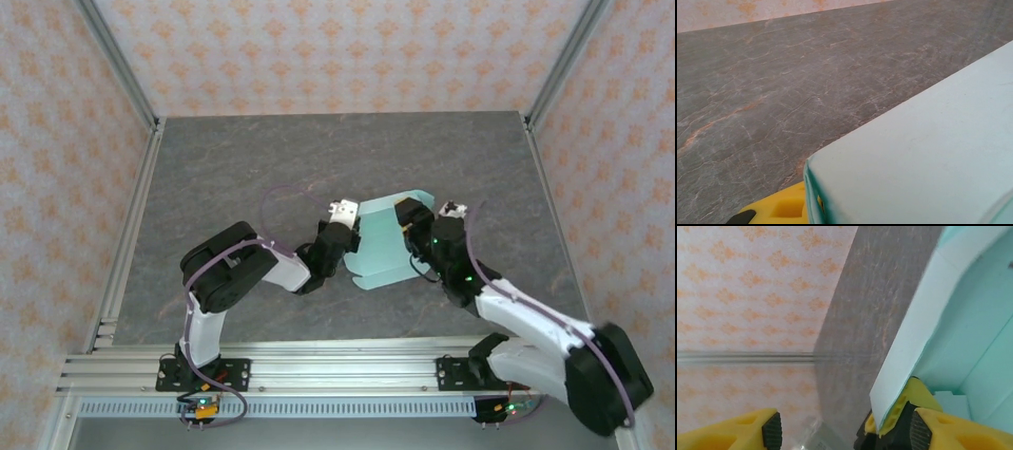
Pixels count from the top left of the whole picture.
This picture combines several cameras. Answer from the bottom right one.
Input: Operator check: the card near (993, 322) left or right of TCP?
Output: Right
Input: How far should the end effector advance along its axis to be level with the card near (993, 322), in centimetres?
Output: 11.8 cm
